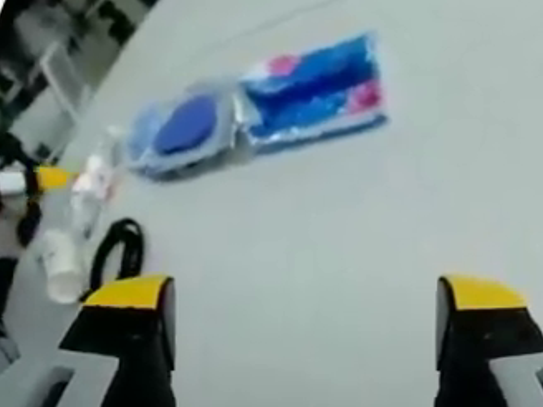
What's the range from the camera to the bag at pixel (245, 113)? 30.6 cm
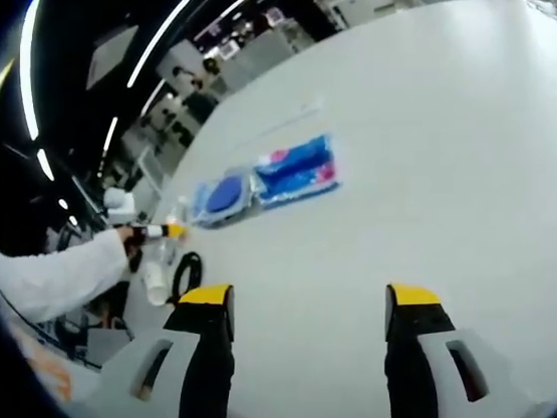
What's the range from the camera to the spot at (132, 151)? 410.6 cm
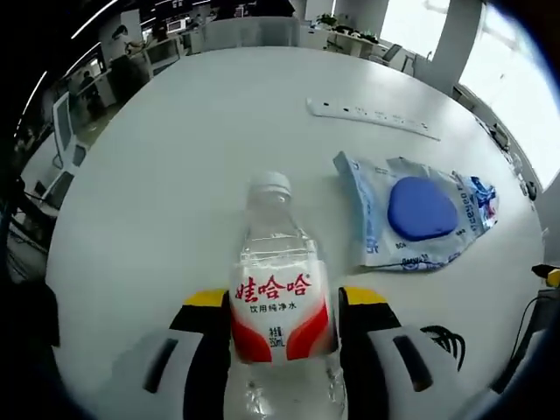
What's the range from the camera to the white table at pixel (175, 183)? 16.6 cm
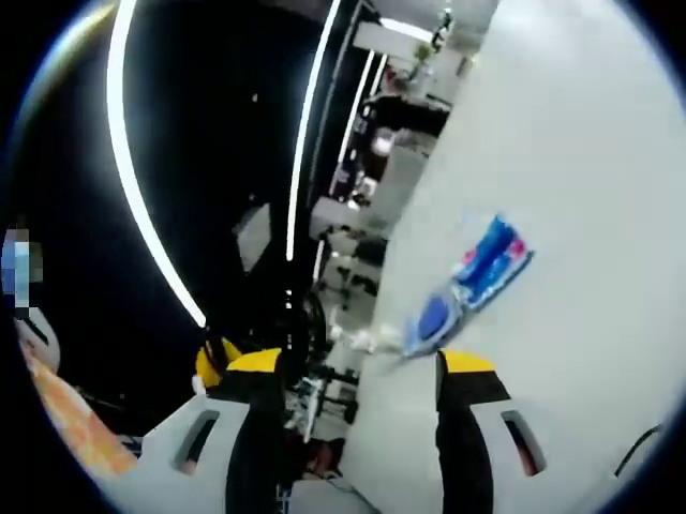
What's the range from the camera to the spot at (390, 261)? 105.5 cm
